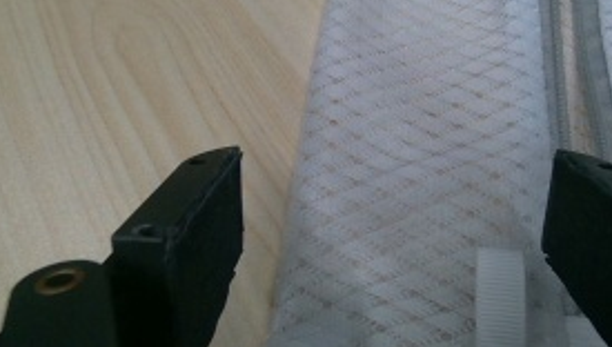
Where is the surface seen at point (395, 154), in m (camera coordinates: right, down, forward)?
(0.023, -0.005, 0.125)

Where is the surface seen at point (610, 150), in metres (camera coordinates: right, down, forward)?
(0.078, -0.006, 0.117)

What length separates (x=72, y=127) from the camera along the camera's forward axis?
0.139 meters

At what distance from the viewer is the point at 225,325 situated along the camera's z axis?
0.375 ft

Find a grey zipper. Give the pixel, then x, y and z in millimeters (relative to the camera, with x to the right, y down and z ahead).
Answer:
[581,18], at (82, -46, 134)

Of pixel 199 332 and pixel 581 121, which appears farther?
pixel 581 121

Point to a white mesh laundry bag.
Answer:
(432, 119)

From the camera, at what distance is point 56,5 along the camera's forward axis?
0.519ft

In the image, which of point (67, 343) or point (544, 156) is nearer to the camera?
point (67, 343)

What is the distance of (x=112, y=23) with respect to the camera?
6.01 inches

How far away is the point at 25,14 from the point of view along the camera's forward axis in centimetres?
15.8

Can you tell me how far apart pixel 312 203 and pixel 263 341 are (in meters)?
0.034

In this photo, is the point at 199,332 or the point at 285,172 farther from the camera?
the point at 285,172

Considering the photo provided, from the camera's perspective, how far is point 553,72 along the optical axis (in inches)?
5.01

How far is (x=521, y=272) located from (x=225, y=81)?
9.3 centimetres

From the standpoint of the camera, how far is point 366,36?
0.139 meters

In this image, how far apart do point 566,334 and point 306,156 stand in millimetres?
73

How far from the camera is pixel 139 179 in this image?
5.15 inches

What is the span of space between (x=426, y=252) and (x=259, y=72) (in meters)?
0.069
